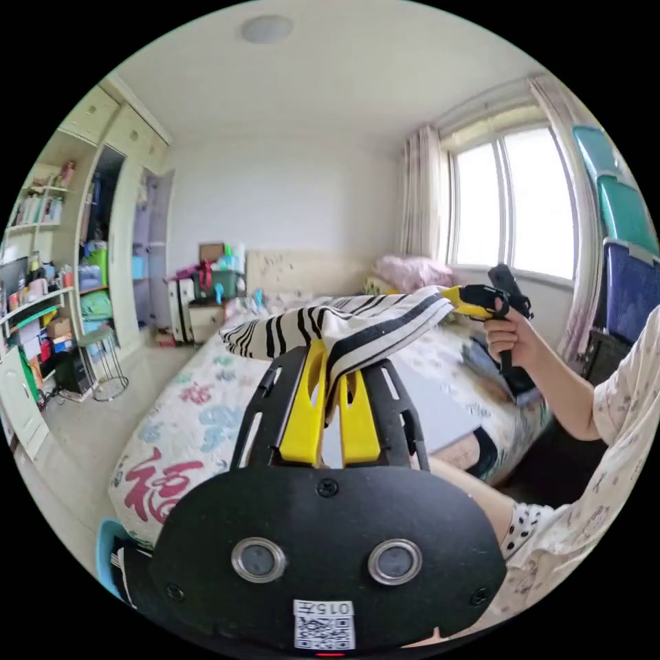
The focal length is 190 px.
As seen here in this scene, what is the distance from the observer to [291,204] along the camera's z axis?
2.547m

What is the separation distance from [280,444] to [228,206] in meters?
3.434

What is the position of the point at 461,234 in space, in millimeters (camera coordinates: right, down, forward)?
(1872, -1474, 2193)

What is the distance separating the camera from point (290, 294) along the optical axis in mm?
2626

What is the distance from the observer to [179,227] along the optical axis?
2.188 meters

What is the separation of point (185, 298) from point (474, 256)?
12.922 ft

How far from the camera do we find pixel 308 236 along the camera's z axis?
9.106 ft

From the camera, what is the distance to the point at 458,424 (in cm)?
54.9

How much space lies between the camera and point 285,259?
2782 mm

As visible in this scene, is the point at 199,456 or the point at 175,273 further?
the point at 175,273

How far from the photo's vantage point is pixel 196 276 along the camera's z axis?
2197 mm

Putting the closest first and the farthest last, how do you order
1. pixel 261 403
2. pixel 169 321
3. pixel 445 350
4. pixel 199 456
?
pixel 261 403 → pixel 199 456 → pixel 445 350 → pixel 169 321

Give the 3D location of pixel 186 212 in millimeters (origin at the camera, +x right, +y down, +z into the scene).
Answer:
(-2296, -1958, 2146)

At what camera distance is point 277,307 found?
228.3 cm

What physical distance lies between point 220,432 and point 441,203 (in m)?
3.291

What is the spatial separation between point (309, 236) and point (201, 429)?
9.707ft

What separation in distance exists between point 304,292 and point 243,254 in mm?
1123

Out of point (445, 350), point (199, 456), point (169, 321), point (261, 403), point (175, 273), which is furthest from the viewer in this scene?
point (169, 321)

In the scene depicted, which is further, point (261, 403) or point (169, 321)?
point (169, 321)

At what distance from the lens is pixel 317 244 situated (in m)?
2.848

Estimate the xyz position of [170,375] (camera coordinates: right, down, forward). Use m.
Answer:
(-1.729, 0.407, 1.622)

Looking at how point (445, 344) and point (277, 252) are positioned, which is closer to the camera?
point (445, 344)

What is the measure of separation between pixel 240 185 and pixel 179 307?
2.052 meters
